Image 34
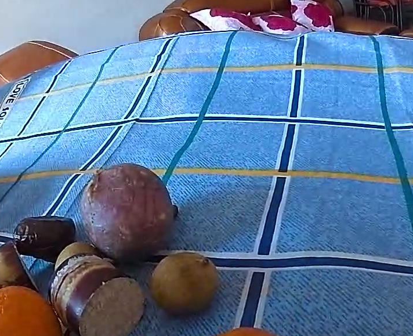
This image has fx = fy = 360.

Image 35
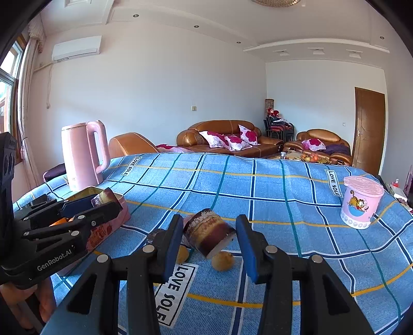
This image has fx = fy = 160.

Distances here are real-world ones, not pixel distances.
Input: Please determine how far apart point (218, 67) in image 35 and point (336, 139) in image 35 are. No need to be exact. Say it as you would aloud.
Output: three hundred centimetres
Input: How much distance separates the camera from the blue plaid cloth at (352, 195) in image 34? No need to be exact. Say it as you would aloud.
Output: nineteen centimetres
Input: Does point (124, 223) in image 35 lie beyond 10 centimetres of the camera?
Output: yes
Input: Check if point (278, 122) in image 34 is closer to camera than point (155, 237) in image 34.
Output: no
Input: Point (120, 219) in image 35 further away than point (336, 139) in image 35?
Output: no
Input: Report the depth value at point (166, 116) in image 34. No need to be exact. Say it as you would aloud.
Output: thirty-two centimetres
